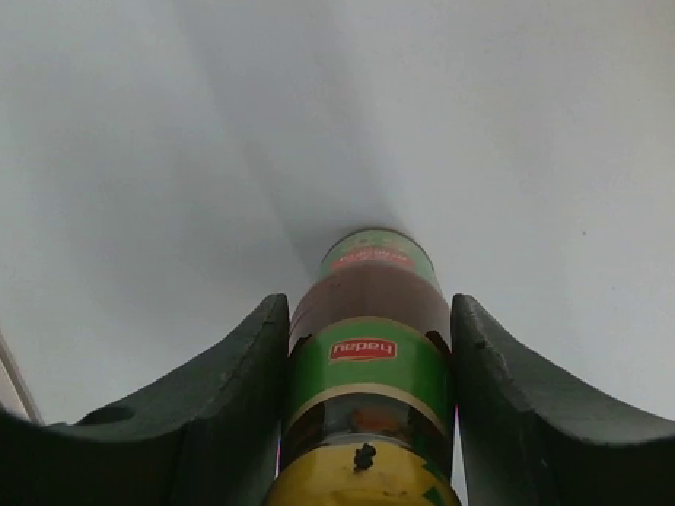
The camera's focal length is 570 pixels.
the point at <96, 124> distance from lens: 0.262 m
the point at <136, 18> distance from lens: 0.252 m
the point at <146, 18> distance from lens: 0.252 m
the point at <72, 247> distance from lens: 0.274 m
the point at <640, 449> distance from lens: 0.043 m
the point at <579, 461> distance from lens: 0.052 m
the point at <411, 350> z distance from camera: 0.122 m
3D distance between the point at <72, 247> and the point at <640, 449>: 0.274 m
